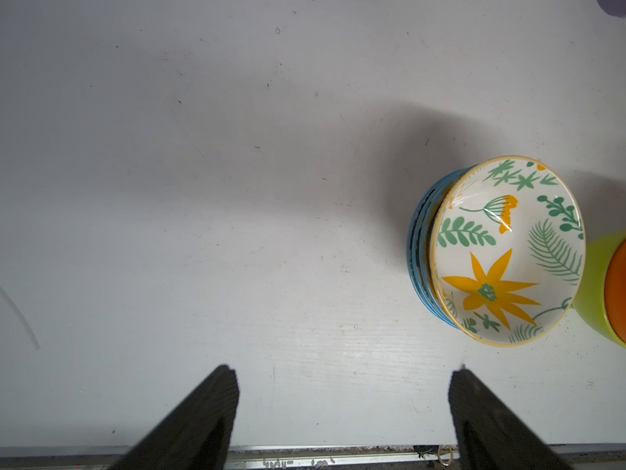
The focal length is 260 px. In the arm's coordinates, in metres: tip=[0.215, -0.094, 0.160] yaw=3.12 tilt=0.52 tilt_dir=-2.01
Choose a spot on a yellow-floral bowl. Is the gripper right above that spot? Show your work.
Yellow-floral bowl: pixel (508, 230)
Where the gripper would land: (309, 290)
Offset right in the image: about 0.163 m
Offset up in the image: about 0.051 m
Image right, in the arm's axes = (cos(yaw), sin(yaw)) = (cos(3.12), sin(3.12)) = (-1.000, 0.022)
Image up, in the arm's axes = (-sin(yaw), cos(yaw)) = (-0.022, -1.000)
Move = offset right * image right + offset up * image up = 0.163 * (-1.000, 0.022) + 0.051 * (-0.022, -1.000) = (-0.164, -0.047) m
Target = tip + move = (0.215, -0.094) + (-0.164, -0.047) = (0.051, -0.141) m
Distance to move = sqrt((-0.164)^2 + (-0.047)^2) = 0.171 m
Lined up (within 0.02 m)? 0.171 >= 0.02, so no
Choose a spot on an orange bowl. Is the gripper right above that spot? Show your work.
Orange bowl: pixel (623, 271)
Where the gripper would land: (309, 290)
Offset right in the image: about 0.266 m
Offset up in the image: about 0.017 m
Image right, in the arm's axes = (cos(yaw), sin(yaw)) = (cos(3.12), sin(3.12)) = (-1.000, 0.022)
Image up, in the arm's axes = (-sin(yaw), cos(yaw)) = (-0.022, -1.000)
Move = offset right * image right + offset up * image up = 0.266 * (-1.000, 0.022) + 0.017 * (-0.022, -1.000) = (-0.266, -0.011) m
Target = tip + move = (0.215, -0.094) + (-0.266, -0.011) = (-0.051, -0.105) m
Distance to move = sqrt((-0.266)^2 + (-0.011)^2) = 0.266 m
Lined up (within 0.02 m)? 0.266 >= 0.02, so no
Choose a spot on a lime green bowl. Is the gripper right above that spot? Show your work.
Lime green bowl: pixel (589, 304)
Where the gripper would land: (309, 290)
Offset right in the image: about 0.272 m
Offset up in the image: about -0.018 m
Image right, in the arm's axes = (cos(yaw), sin(yaw)) = (cos(3.12), sin(3.12)) = (-1.000, 0.022)
Image up, in the arm's axes = (-sin(yaw), cos(yaw)) = (-0.022, -1.000)
Move = offset right * image right + offset up * image up = 0.272 * (-1.000, 0.022) + (-0.018) * (-0.022, -1.000) = (-0.272, 0.024) m
Target = tip + move = (0.215, -0.094) + (-0.272, 0.024) = (-0.057, -0.070) m
Distance to move = sqrt((-0.272)^2 + 0.024^2) = 0.273 m
Lined up (within 0.02 m)? 0.273 >= 0.02, so no
